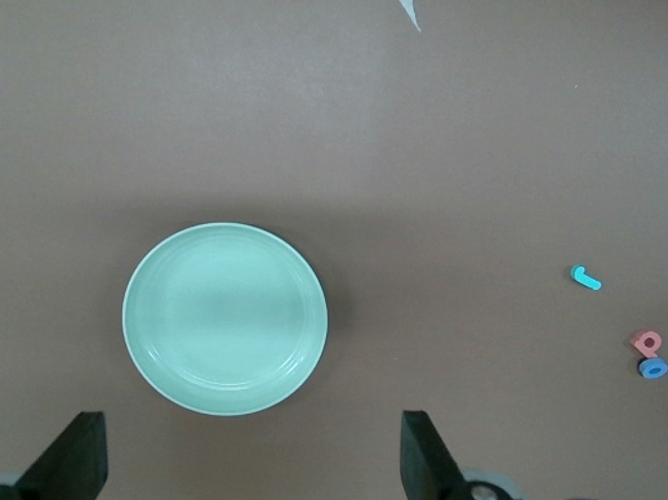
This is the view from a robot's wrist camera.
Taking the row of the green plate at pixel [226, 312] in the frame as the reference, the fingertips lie below it.
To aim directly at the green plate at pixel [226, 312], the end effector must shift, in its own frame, down.
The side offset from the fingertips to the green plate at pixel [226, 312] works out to 5.1 centimetres left.
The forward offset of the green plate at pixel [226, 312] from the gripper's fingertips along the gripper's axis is 33.7 centimetres.
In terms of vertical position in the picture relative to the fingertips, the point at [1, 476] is further down.
